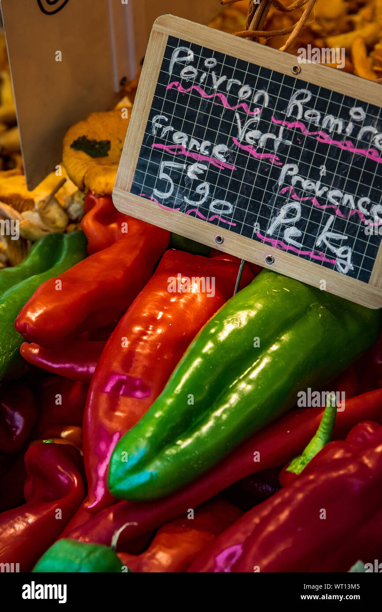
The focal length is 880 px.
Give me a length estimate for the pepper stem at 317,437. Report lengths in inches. 1.8 in.
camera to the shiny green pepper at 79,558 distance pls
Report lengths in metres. I'd estimate 0.425 m.
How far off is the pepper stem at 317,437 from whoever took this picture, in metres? That's 0.474 m.
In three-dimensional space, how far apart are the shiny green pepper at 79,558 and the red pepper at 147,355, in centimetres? Roughly 13.6 cm.
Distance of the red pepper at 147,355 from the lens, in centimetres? Depth: 52.1 cm.
